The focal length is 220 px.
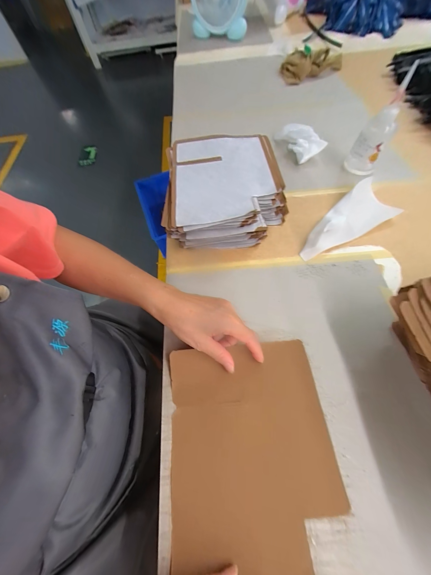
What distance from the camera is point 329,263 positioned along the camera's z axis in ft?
1.286

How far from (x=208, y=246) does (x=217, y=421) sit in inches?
11.01

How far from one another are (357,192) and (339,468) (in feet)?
1.490

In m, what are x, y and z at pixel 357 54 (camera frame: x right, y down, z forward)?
(0.467, -0.769, 0.737)

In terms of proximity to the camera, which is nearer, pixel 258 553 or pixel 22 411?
pixel 22 411

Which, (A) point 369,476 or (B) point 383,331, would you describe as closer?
(A) point 369,476

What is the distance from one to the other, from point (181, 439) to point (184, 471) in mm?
33

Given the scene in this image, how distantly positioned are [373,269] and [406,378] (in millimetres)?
173

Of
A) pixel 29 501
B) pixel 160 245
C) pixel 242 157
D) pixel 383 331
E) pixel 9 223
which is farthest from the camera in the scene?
pixel 160 245

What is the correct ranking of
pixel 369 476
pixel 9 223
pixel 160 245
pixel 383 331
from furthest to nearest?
pixel 160 245
pixel 383 331
pixel 369 476
pixel 9 223

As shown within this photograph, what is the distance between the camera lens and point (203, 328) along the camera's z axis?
0.911 ft

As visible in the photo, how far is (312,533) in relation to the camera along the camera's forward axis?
237 mm

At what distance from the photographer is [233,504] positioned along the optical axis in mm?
251

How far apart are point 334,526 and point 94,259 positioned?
0.423m

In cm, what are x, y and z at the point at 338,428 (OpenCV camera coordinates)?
(15.4, 17.7, 28.0)

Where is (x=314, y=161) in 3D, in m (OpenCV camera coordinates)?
(0.228, -0.291, 0.515)

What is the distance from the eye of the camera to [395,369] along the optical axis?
30.6cm

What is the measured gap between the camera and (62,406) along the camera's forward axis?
209 mm

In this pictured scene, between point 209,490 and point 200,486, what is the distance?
1.1 cm

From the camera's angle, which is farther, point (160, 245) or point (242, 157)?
point (160, 245)

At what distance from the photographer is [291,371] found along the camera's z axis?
30.9 cm

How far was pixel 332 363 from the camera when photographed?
0.317 m

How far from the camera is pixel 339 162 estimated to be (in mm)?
533
